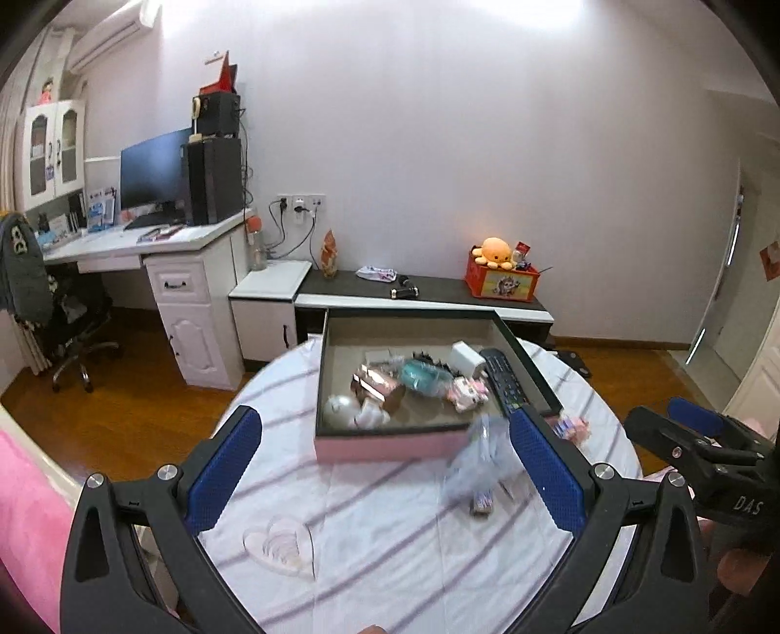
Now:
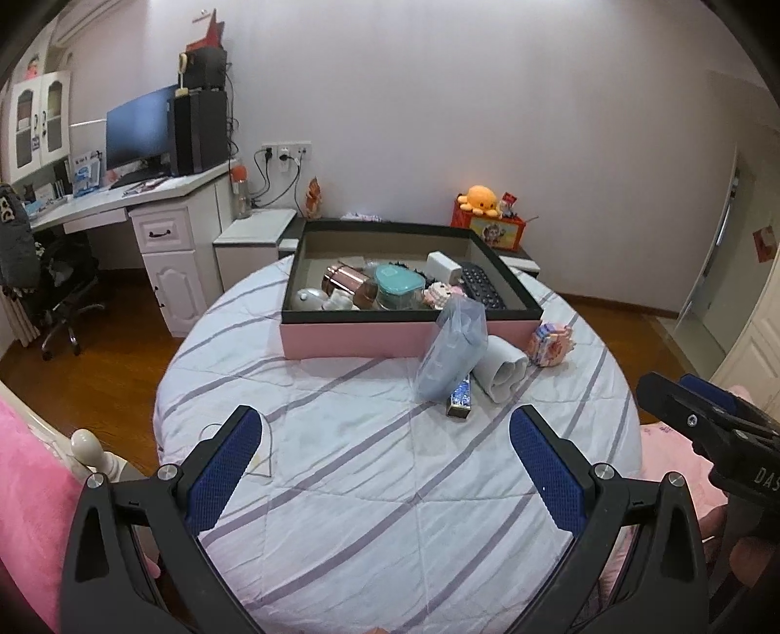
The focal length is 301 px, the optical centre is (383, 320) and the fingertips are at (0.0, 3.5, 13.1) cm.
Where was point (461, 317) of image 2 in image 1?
[488, 435]
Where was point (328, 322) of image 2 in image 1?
[362, 437]
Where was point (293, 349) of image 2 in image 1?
[326, 457]
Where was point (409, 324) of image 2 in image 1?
[437, 434]
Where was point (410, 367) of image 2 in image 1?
[437, 471]
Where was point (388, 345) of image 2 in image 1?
[416, 451]
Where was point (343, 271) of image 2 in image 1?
[371, 374]
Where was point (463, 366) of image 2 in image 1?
[489, 481]
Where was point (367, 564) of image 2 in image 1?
out of view
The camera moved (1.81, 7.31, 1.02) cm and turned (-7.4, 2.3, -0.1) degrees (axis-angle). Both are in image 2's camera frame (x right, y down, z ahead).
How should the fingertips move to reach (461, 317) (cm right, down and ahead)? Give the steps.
Match in image 1: (488, 435)
Lens distortion: too large to triangulate
Depth ≈ 22.8 cm
Right of the camera ≈ 6.1 cm
Down from the camera ≈ -0.3 cm
Offset = (right, down, depth) - fingertips = (6.1, -0.3, 22.8) - (0.0, 3.5, 13.1) = (6.1, -3.8, 9.7) cm
Between the fingers? no
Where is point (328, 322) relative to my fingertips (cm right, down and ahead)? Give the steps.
Match in image 1: (362, 437)
Lens distortion: too large to triangulate
Depth ≈ 26.8 cm
Right of the camera = (x - centre x) × depth / focal length = (328 - 383) × 26.8 / 301 = -4.9 cm
Down from the camera = (y - centre y) × depth / focal length = (322 - 320) × 26.8 / 301 = 0.2 cm
Offset = (right, down, depth) - fingertips = (-4.9, 0.2, 26.8) - (0.0, 3.5, 13.1) = (-4.9, -3.3, 13.7) cm
Between the fingers? no
